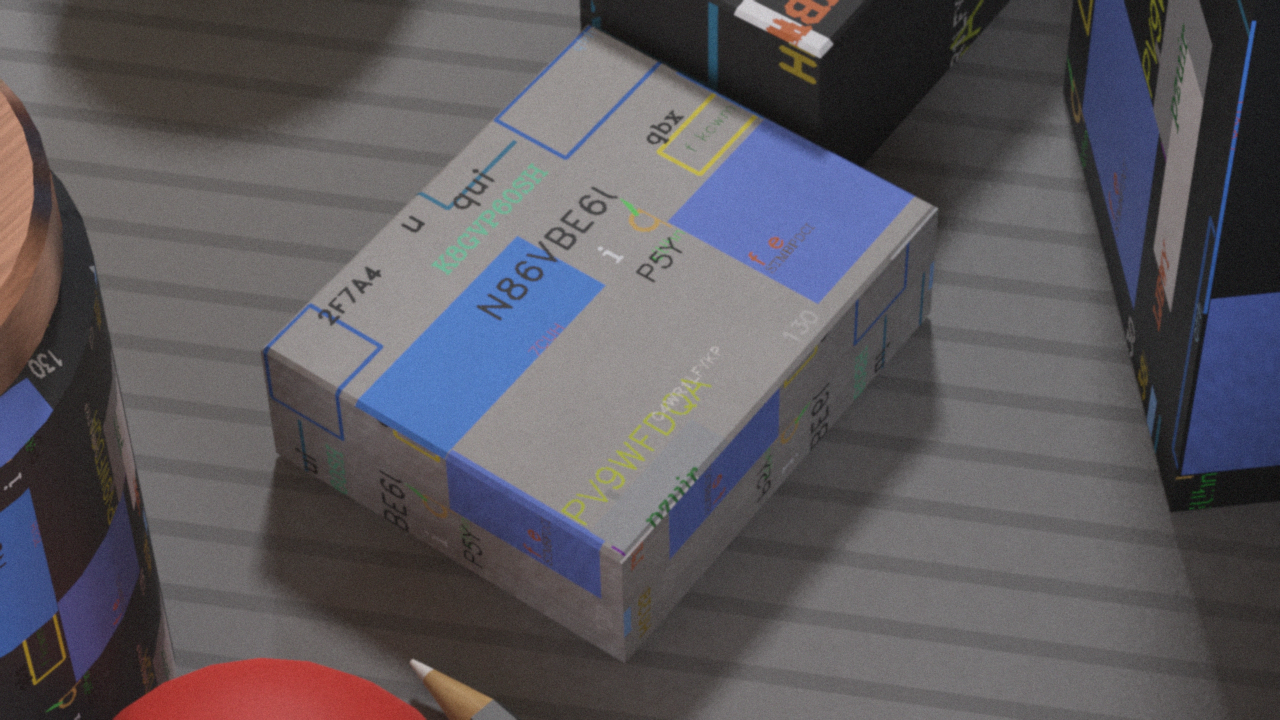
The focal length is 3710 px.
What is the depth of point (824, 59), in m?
0.589
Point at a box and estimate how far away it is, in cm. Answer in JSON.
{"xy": [602, 337], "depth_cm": 56.9}
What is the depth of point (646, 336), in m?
0.569
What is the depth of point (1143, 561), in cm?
57.5
